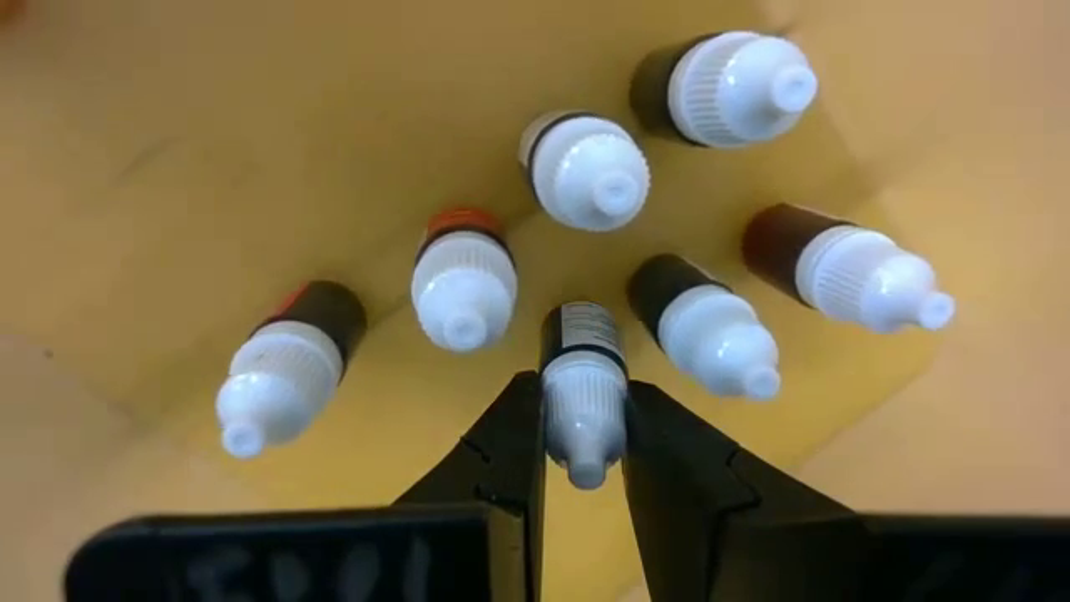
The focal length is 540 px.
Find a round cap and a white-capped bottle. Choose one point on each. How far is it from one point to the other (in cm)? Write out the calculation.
Round cap: at (744, 81), depth ≈ 7.6 cm
White-capped bottle: at (711, 335), depth ≈ 9.4 cm
Gap in the image plane ≈ 3.7 cm
Depth gap = 9.4 - 7.6 = 1.8 cm
Distance = √(gap in the image plane² + depth gap²) = √(3.7² + 1.8²) = 4.1 cm
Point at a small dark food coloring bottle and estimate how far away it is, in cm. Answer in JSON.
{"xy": [580, 365], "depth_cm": 10.2}
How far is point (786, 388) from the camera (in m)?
0.147
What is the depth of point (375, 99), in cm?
11.0
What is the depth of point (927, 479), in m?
0.165
